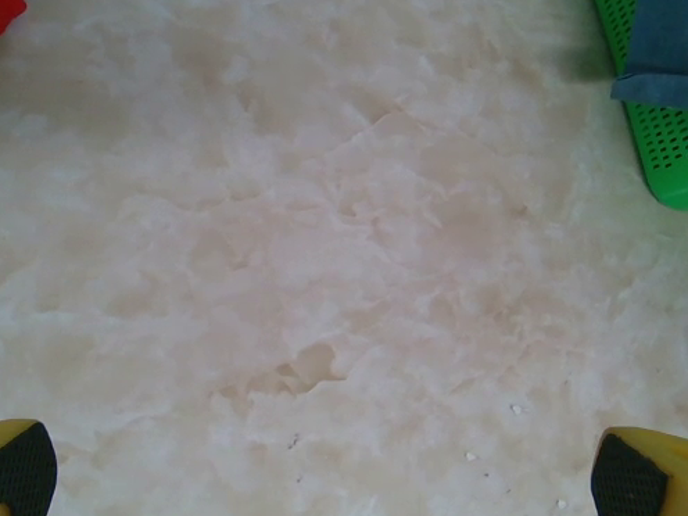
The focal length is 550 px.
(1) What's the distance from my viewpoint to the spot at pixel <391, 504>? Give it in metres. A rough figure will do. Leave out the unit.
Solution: 0.34
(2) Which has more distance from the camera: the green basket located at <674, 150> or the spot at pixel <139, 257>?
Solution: green basket located at <674, 150>
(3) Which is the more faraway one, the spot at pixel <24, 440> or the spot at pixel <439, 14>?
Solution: spot at pixel <439, 14>
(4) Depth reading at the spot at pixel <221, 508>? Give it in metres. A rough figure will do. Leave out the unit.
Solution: 0.30
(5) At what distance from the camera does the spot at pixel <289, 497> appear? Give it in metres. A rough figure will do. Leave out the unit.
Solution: 0.32
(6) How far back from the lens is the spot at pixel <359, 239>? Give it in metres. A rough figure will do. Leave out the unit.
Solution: 0.37
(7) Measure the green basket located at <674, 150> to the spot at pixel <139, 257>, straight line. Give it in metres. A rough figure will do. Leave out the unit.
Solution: 0.43
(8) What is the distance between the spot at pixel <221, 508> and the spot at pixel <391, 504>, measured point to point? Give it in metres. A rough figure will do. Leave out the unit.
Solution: 0.11
